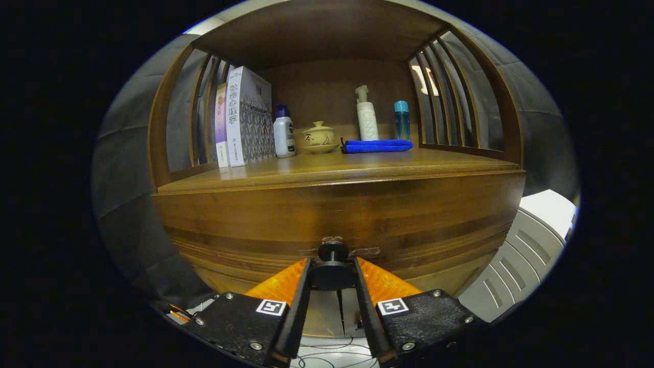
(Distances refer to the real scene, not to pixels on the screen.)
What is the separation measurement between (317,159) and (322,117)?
0.260 m

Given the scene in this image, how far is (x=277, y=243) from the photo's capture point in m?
0.150

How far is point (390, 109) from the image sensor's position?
0.416 m

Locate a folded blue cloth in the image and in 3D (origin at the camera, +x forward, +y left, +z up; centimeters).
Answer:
(377, 146), at (29.5, -8.5, 9.5)

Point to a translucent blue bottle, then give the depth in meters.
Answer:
[402, 120], 0.342 meters

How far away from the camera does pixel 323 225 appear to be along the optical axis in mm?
142

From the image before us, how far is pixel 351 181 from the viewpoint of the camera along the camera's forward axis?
0.131 metres

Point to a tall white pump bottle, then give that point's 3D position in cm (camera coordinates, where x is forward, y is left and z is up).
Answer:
(366, 115), at (35.2, -8.2, 20.4)

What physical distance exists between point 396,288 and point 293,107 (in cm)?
51.2

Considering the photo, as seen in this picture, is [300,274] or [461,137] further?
[461,137]

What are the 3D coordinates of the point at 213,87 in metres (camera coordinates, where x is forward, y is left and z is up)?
(0.233, 0.273, 0.274)

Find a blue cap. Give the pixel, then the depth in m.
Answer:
[282, 110], 0.318 m

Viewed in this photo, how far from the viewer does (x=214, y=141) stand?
0.950 ft

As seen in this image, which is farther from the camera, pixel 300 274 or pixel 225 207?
pixel 225 207

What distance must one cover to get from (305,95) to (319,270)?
493mm

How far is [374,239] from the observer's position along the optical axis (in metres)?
0.144

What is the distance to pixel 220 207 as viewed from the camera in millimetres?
143

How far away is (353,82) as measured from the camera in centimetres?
39.3

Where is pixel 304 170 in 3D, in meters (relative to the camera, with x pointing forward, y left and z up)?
(0.150, 0.025, 0.021)

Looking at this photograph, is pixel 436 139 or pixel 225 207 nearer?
pixel 225 207

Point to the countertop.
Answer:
[327,166]

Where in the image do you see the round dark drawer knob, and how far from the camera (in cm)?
(332, 275), 11.1 cm

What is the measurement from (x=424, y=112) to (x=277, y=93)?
44.3 centimetres
